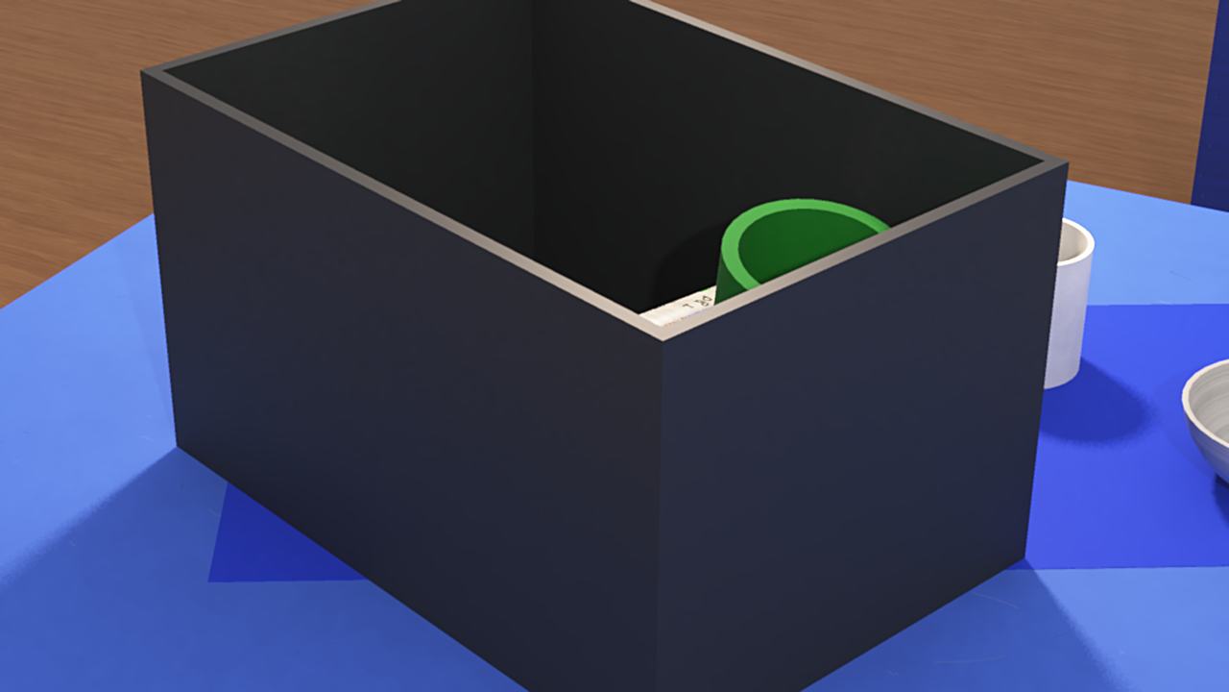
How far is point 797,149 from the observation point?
1.19 m

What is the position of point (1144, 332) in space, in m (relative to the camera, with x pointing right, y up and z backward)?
(0.318, 0.008, -1.390)

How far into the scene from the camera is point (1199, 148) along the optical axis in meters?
2.75

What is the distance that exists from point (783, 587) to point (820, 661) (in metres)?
0.06

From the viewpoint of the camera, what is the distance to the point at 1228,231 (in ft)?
4.96

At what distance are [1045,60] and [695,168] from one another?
8.952 feet

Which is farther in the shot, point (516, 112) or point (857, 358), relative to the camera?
point (516, 112)

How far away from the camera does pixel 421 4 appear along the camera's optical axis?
126.1cm

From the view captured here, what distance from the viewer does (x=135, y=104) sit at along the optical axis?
144.74 inches

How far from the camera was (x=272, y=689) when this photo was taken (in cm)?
107.6

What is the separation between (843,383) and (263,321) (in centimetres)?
30.8

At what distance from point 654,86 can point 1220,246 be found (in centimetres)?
44.3

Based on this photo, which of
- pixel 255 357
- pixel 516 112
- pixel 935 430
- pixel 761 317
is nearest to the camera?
pixel 761 317

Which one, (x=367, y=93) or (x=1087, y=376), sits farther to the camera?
(x=1087, y=376)

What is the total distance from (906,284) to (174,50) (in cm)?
302.8

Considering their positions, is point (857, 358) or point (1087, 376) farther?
point (1087, 376)

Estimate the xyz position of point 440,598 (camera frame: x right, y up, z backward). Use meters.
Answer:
(-0.083, -0.121, -1.108)

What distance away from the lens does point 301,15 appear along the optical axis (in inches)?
158.55

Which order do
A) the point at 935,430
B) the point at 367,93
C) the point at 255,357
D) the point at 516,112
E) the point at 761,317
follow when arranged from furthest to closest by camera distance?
the point at 516,112
the point at 367,93
the point at 255,357
the point at 935,430
the point at 761,317

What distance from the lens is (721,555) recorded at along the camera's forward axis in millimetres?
995

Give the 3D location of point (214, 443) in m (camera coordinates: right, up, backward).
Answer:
(-0.213, -0.052, -1.231)

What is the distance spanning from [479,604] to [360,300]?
152 mm

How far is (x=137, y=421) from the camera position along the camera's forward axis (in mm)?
1289
